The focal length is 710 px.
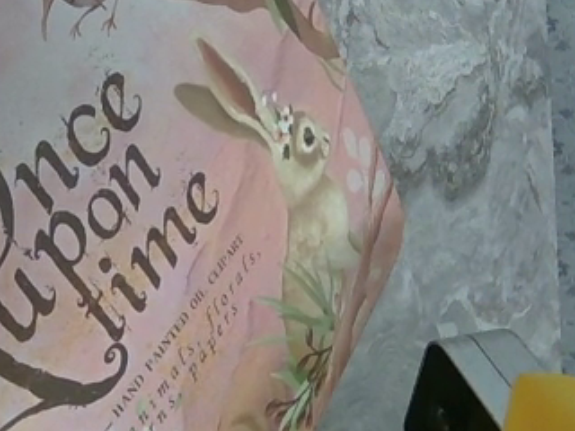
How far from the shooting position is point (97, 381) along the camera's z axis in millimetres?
125

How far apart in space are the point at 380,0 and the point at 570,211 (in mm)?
399

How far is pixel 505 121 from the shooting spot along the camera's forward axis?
0.530 meters

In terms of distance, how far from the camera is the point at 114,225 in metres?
0.126

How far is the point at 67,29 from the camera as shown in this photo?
0.115 m

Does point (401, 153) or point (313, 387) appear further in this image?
point (401, 153)

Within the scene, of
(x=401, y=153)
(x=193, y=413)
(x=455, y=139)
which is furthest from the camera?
(x=455, y=139)

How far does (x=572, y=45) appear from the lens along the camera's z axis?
0.666 m

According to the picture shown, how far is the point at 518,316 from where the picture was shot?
1.839 ft

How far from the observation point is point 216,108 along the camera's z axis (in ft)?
0.484

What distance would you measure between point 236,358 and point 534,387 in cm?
7.8

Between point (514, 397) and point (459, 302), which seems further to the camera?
point (459, 302)

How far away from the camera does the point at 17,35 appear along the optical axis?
0.107 m

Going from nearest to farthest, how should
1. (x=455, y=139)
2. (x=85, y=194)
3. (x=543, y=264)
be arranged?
(x=85, y=194), (x=455, y=139), (x=543, y=264)

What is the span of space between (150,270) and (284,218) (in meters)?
0.044

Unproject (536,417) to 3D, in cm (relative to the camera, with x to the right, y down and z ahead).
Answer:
(3.0, 2.4, 9.0)

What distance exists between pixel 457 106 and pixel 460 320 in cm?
13.6

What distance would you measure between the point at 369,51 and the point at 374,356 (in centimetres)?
15.9

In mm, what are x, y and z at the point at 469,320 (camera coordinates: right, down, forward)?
(117, 67, 483)

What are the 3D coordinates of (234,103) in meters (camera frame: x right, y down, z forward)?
(-0.012, -0.024, 0.152)

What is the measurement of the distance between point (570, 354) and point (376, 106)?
0.404 m

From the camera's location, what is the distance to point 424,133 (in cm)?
42.3

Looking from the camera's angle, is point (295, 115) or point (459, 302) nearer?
point (295, 115)
